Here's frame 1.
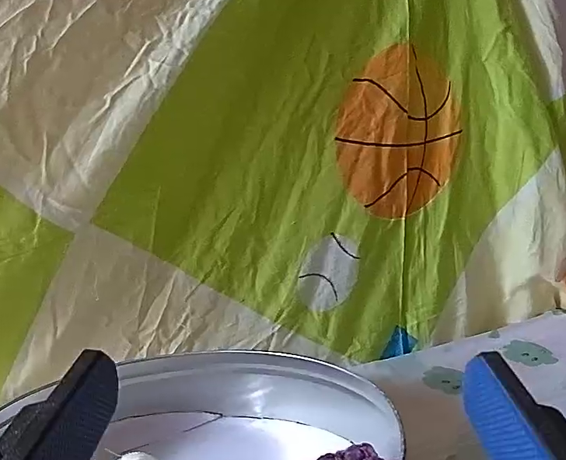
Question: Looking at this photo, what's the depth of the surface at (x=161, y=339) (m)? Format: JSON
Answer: {"answer_m": 0.42}

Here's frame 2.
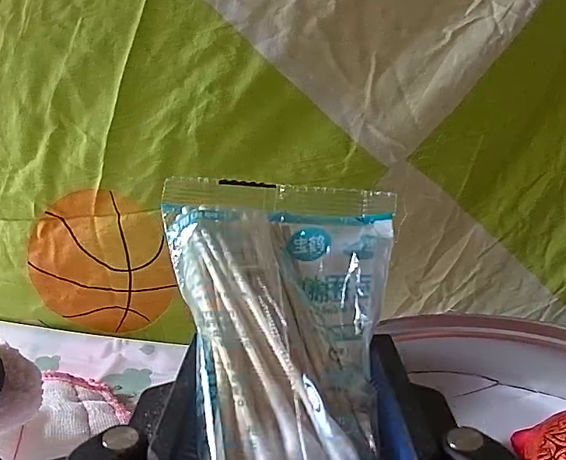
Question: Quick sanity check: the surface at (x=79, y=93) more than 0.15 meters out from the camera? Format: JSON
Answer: {"answer": true}

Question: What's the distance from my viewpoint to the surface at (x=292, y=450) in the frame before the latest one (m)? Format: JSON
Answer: {"answer_m": 0.31}

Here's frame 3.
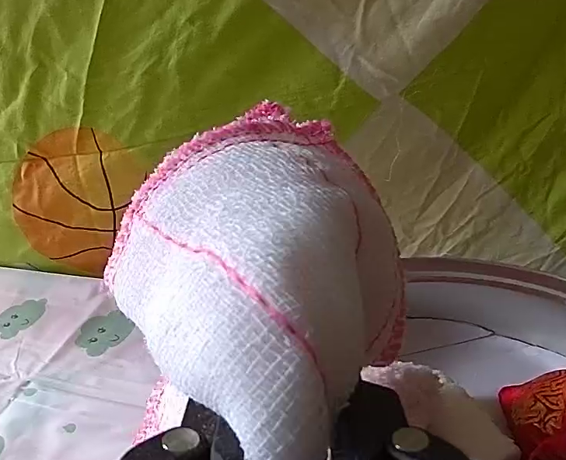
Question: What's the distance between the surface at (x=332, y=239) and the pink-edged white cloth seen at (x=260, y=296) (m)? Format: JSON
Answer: {"answer_m": 0.02}

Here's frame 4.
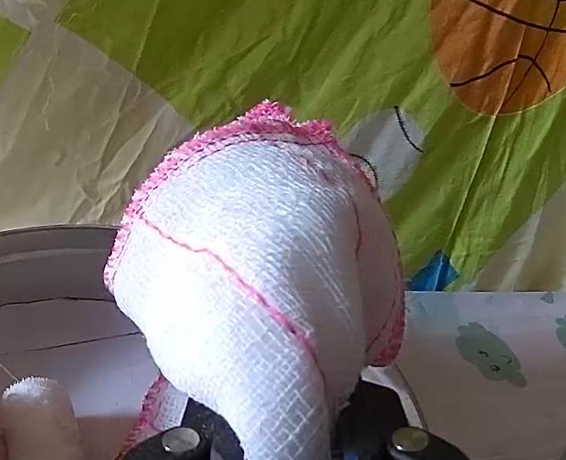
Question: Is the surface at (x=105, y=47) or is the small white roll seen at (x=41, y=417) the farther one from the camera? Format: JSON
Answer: {"answer": "surface at (x=105, y=47)"}

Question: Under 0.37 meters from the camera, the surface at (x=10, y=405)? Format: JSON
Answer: {"answer": true}

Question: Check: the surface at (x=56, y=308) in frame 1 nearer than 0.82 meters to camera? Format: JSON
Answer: {"answer": true}

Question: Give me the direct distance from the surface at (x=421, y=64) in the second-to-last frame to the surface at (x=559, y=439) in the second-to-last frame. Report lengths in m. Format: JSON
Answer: {"answer_m": 0.26}

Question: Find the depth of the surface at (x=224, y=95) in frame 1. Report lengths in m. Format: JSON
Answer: {"answer_m": 0.39}

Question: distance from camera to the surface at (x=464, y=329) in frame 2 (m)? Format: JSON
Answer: {"answer_m": 0.34}

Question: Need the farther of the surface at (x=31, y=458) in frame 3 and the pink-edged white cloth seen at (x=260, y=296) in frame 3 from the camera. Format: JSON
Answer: {"answer": "surface at (x=31, y=458) in frame 3"}

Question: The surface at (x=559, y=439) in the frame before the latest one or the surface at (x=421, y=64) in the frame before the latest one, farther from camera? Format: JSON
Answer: {"answer": "surface at (x=421, y=64) in the frame before the latest one"}

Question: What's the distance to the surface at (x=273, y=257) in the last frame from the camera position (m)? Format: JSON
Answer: {"answer_m": 0.09}

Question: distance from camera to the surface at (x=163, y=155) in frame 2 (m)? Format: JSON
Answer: {"answer_m": 0.36}

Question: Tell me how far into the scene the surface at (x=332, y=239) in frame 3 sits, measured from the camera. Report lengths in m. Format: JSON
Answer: {"answer_m": 0.10}

